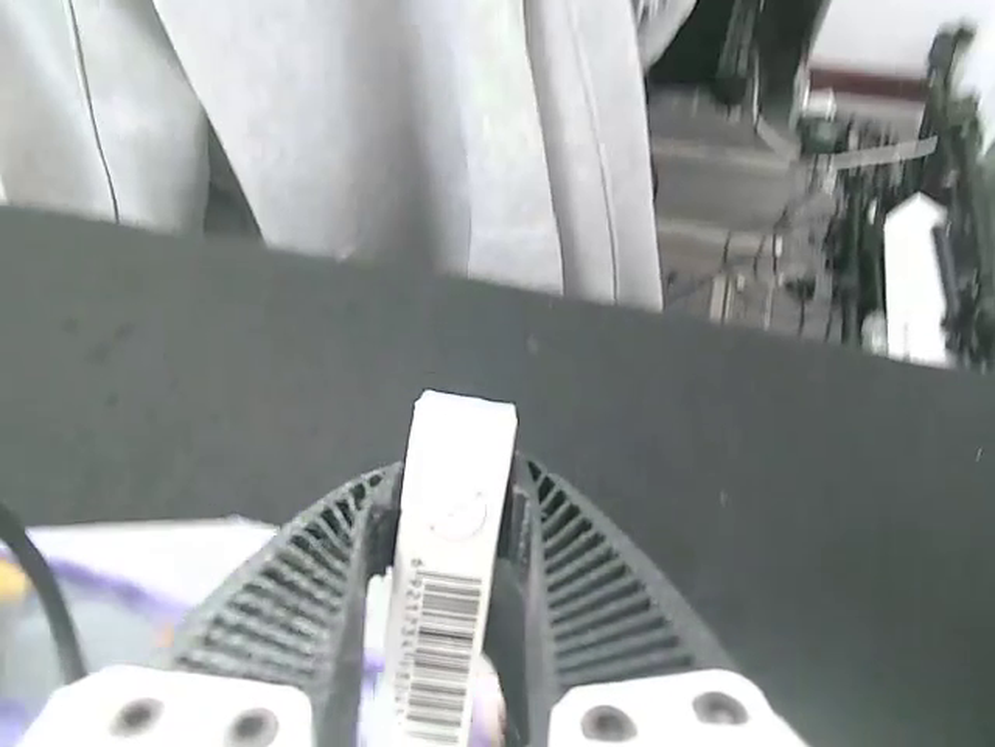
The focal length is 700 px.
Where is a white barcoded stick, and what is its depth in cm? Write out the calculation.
Position in the image: (440, 623)
Opposite edges: (394, 565), (491, 580)
Size in pixels = √((491 − 394)² + (580 − 565)²) = 98 px
Physical size ≈ 1.8 cm
Depth = focal length × physical size ÷ size in pixels = 700 × 1.8 ÷ 98 = 12.9 cm
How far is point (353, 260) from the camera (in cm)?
44.1
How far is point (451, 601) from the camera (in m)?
0.128
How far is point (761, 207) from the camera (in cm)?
147.9
